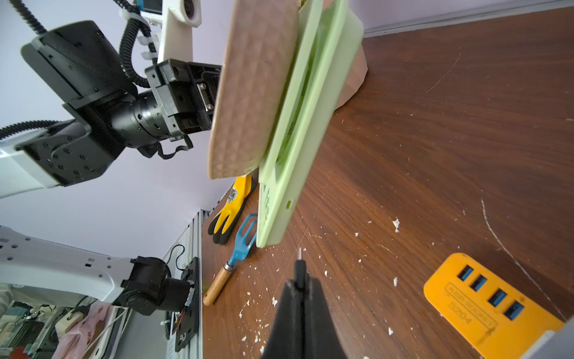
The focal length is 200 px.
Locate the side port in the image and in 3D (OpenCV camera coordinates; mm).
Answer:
(288, 204), at (-6, 17, 154)

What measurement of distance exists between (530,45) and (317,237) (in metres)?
0.351

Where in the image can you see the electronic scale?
(317,102)

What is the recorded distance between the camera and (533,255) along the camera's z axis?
0.532ft

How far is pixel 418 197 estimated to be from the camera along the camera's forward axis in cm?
24.3

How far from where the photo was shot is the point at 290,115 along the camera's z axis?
0.410 ft

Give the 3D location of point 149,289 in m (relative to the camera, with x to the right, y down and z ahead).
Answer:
(-0.310, 0.212, 0.421)

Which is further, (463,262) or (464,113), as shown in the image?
(464,113)

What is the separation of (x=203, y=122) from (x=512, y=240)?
0.317 m

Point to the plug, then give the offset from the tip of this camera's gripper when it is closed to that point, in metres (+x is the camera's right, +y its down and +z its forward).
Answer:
(298,271), offset (-0.004, -0.011, 0.000)

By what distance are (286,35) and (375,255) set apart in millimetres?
232

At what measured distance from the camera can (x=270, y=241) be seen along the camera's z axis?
0.167 metres

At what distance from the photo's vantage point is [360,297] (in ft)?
0.768

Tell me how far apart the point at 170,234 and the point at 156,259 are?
1.000 ft

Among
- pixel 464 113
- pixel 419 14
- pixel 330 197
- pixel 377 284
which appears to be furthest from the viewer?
pixel 419 14

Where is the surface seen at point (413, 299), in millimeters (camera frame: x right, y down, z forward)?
(116, 110, 201)

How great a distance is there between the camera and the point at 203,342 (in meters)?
0.391

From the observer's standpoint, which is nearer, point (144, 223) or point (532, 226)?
point (532, 226)

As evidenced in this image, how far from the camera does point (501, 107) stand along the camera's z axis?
230 millimetres

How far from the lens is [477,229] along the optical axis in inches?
7.60
